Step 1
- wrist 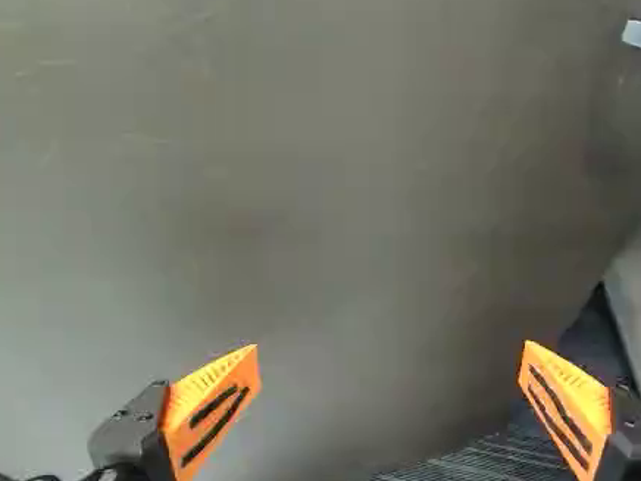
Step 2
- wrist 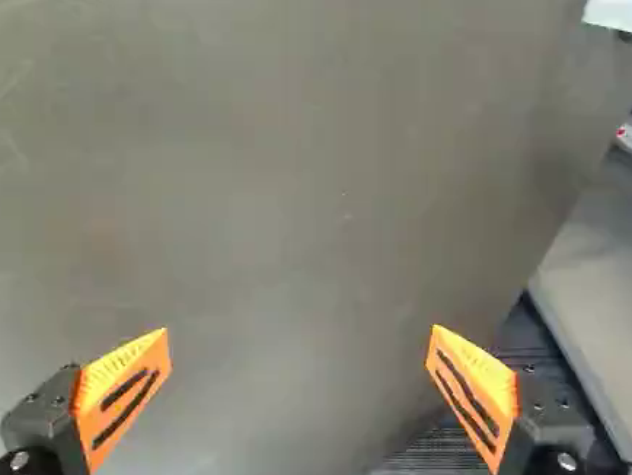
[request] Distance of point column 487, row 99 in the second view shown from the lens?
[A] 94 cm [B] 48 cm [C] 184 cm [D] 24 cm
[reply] [D]
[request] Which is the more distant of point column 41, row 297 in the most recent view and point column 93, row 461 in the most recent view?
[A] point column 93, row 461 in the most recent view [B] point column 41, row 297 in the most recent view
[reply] [B]
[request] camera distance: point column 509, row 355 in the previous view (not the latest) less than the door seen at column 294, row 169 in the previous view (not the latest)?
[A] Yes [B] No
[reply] [B]
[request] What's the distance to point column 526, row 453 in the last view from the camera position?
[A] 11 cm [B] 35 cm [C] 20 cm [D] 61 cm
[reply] [A]
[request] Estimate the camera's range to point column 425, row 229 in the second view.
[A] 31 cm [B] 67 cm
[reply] [A]
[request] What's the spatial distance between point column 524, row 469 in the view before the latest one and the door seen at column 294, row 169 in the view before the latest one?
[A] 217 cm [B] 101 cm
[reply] [B]
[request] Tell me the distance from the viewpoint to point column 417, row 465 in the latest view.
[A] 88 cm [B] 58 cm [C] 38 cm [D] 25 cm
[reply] [A]
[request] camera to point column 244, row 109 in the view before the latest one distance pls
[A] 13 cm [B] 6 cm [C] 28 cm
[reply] [C]
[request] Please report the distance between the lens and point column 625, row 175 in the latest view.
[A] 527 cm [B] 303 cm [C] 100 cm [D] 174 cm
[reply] [C]
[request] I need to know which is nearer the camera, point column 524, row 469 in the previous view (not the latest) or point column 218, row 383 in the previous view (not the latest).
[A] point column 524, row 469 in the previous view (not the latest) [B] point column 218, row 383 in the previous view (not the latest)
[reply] [B]
